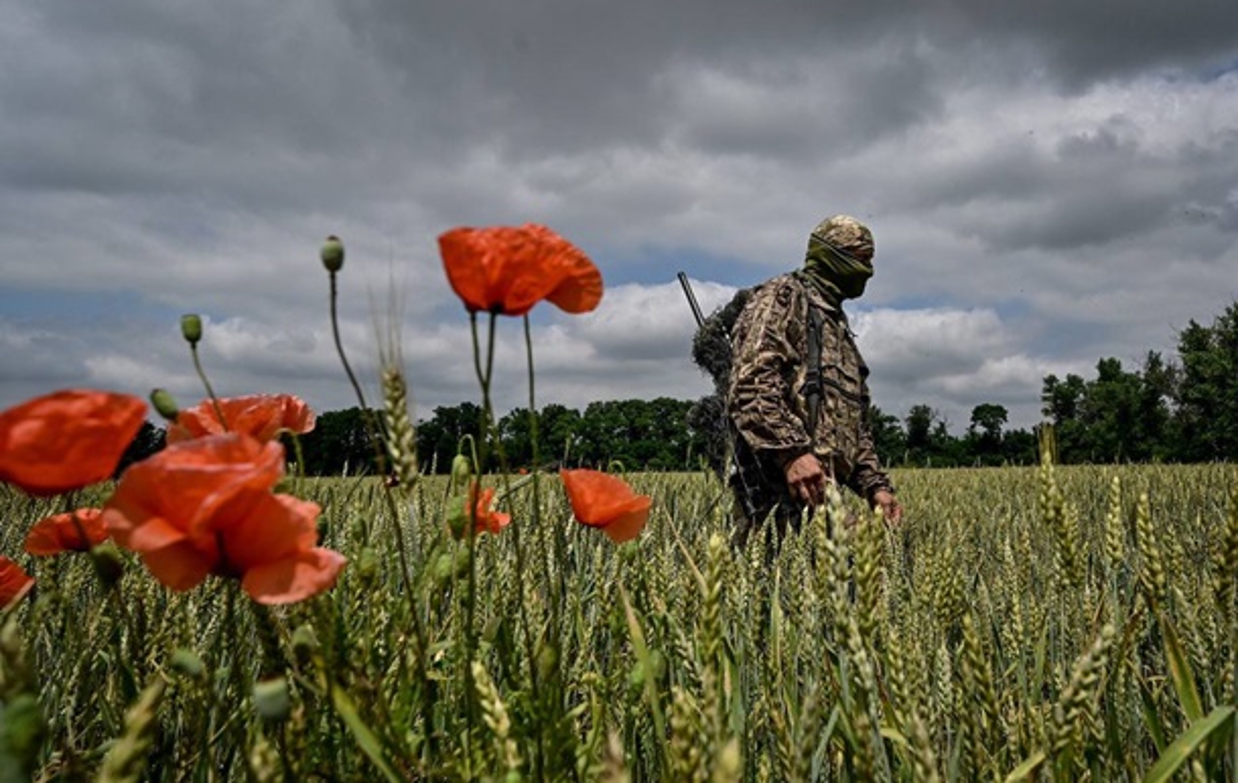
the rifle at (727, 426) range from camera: 3.34 m
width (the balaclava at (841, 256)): 0.21 m
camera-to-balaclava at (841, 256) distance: 3.59 m
